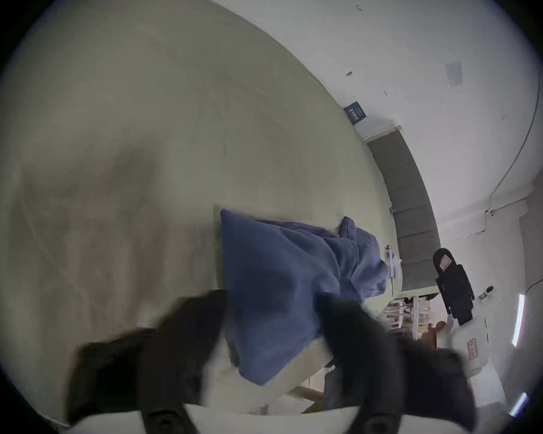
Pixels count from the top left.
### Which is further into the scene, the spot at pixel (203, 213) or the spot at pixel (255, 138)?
the spot at pixel (255, 138)

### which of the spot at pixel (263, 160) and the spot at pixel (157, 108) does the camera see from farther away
the spot at pixel (263, 160)

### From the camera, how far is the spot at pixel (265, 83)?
roughly 10.9 in

